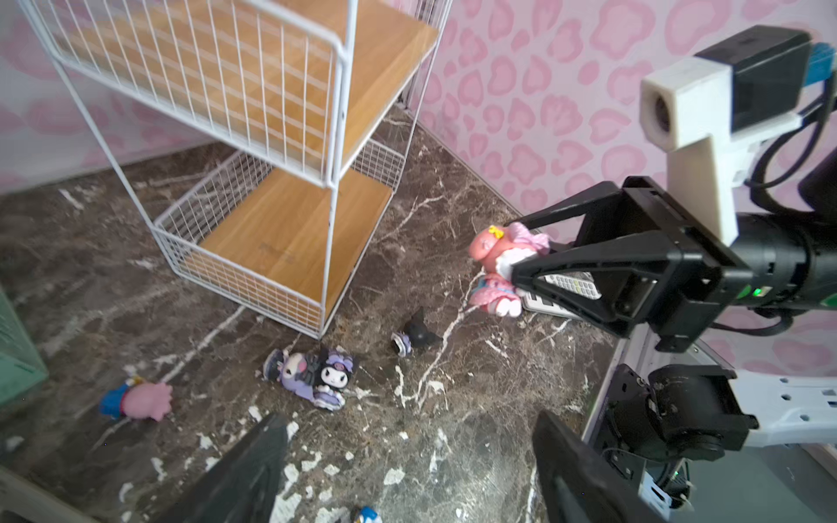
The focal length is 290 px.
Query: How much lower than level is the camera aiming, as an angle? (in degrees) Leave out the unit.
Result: 50
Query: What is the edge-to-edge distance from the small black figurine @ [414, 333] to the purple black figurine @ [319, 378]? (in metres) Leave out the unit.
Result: 0.06
